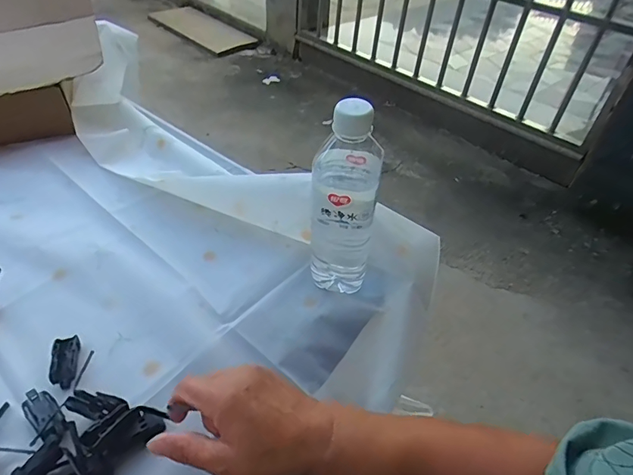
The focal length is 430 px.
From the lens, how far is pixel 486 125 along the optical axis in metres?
1.658

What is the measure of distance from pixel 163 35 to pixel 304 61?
88.6 centimetres

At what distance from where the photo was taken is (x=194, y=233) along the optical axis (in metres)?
0.533

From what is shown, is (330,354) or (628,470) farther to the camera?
(330,354)

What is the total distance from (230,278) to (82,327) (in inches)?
6.11

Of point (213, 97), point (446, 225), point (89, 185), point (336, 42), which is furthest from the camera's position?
point (336, 42)

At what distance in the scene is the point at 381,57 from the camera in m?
2.019

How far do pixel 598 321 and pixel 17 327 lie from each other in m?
1.239

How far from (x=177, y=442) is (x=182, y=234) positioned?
0.283m

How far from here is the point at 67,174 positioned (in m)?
0.597

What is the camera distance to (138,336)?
1.412 feet

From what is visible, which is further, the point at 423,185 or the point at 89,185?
the point at 423,185

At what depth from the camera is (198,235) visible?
53.1cm

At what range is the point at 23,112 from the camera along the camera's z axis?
638mm

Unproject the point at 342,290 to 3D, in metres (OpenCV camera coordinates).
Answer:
(0.029, 0.059, 0.478)

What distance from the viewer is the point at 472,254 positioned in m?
1.289

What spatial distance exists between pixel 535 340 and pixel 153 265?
38.10 inches

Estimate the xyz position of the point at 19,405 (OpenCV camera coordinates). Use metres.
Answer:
(-0.260, 0.147, 0.376)

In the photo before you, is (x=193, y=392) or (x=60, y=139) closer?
(x=193, y=392)

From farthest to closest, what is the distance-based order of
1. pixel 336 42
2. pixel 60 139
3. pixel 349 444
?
pixel 336 42 → pixel 60 139 → pixel 349 444

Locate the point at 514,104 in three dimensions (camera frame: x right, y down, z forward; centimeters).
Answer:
(91.1, -61.2, 197.8)

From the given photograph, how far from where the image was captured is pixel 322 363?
0.418m

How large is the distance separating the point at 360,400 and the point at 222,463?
0.497 ft
